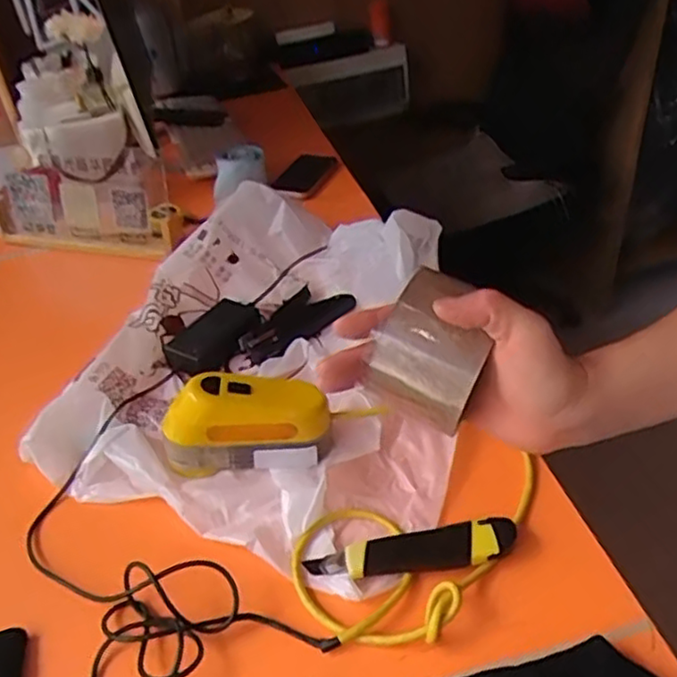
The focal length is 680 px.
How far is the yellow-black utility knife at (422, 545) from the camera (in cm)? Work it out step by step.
Opposite edges: (308, 573), (517, 532)
Actual span parallel to the image plane ~ 17.5 cm
Apparent span = sqrt((517 - 308)**2 + (573 - 532)**2) = 213 px
Distance from the camera = focal length * actual span / apparent span = 680 * 17.5 / 213 = 55.9 cm
